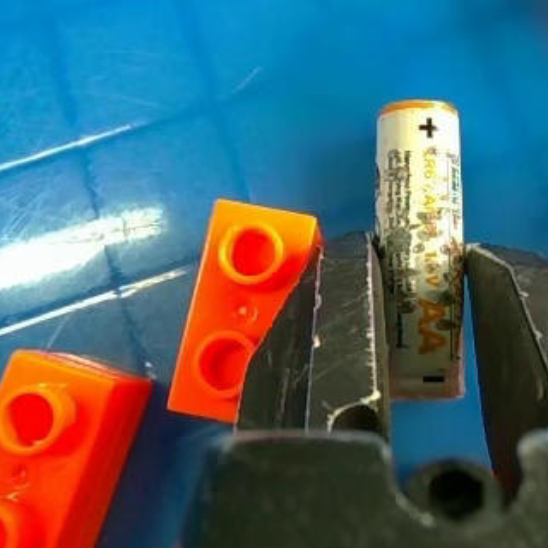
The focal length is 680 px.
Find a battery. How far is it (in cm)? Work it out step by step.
Pixel: (418, 160)
Opposite edges: (419, 100), (419, 396)
Size in the image = 396 - 100 = 296 px
Actual size: about 4.8 cm
Distance = focal length * actual size / size in the image = 680 * 4.8 / 296 = 11.0 cm
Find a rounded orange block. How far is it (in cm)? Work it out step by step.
Pixel: (257, 249)
Opposite edges: (220, 420), (270, 210)
Size in the image = sqrt((270 - 220)^2 + (420 - 210)^2) = 216 px
Actual size: about 3.4 cm
Distance = focal length * actual size / size in the image = 680 * 3.4 / 216 = 10.7 cm
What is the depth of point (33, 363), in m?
0.102
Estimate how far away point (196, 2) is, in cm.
13.4
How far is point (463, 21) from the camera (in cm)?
13.4
